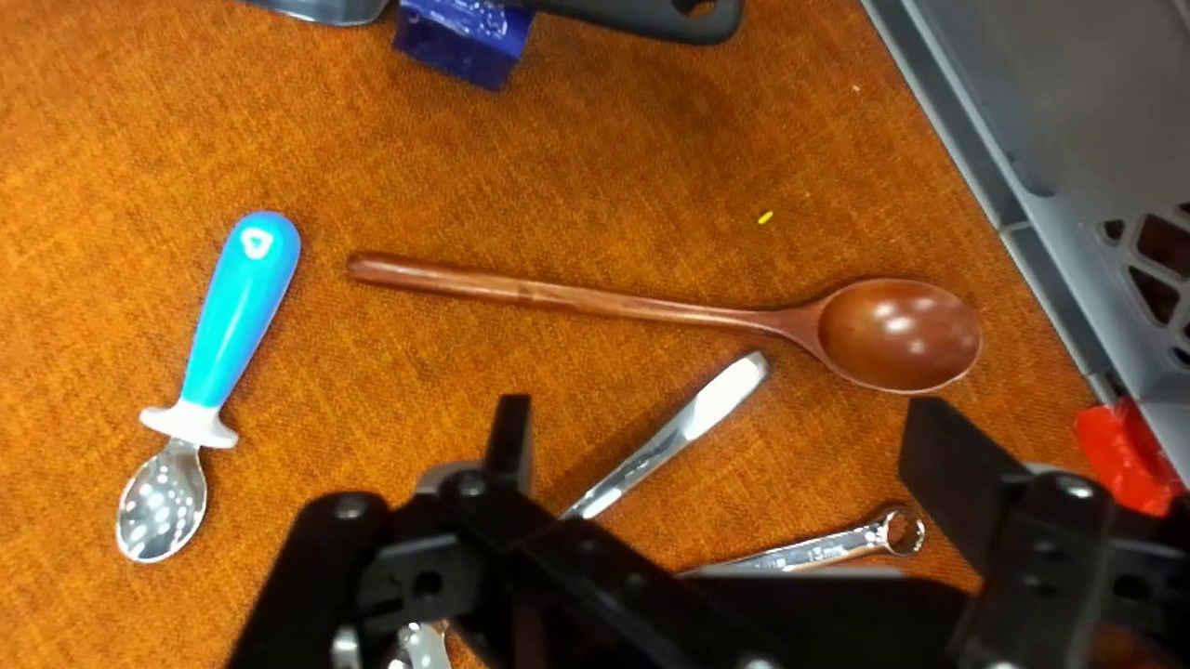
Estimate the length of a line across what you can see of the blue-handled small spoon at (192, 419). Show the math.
True span ≈ 12.7 cm
Endpoints: (129, 557), (284, 218)
Span in the image = √((284 − 129)² + (557 − 218)²) = 373 px
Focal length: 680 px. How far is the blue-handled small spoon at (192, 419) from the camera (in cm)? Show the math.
Distance = focal length × true span ÷ span in the image = 680 × 12.7 ÷ 373 = 23.2 cm
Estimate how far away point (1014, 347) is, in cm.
26.6
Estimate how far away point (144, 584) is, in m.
0.246
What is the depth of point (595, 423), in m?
0.255
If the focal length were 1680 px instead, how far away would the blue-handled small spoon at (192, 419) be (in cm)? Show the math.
Distance = focal length × true span ÷ span in the image = 1680 × 12.7 ÷ 373 = 57.2 cm
